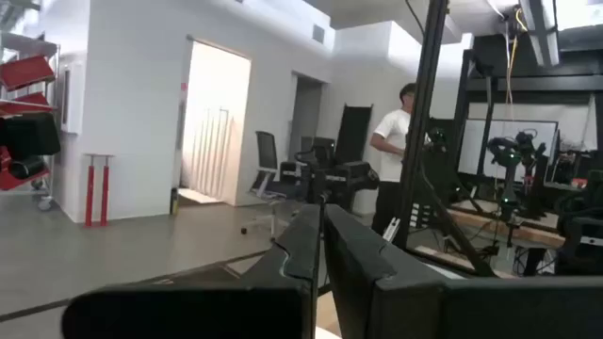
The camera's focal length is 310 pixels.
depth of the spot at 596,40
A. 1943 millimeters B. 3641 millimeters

B

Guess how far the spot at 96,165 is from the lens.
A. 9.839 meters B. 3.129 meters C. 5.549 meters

B

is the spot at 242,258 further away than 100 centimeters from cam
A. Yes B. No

A

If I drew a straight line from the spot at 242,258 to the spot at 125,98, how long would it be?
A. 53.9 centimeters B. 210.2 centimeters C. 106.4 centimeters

B

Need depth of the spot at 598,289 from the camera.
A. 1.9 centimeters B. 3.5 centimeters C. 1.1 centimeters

B

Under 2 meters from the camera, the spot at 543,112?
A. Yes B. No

B

